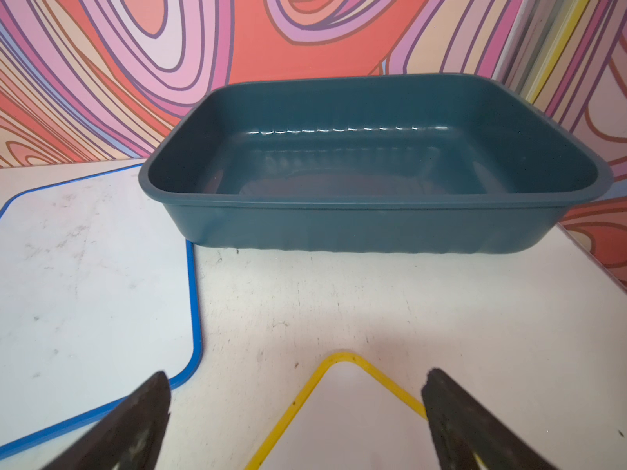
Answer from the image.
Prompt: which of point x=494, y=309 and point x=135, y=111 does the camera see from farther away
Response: point x=135, y=111

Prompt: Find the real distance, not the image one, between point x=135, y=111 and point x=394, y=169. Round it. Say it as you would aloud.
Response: thirty-eight centimetres

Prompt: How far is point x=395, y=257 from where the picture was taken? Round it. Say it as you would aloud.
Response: twenty-five centimetres

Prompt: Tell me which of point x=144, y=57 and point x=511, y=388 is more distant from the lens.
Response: point x=144, y=57

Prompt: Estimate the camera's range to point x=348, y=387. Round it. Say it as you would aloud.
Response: seventeen centimetres

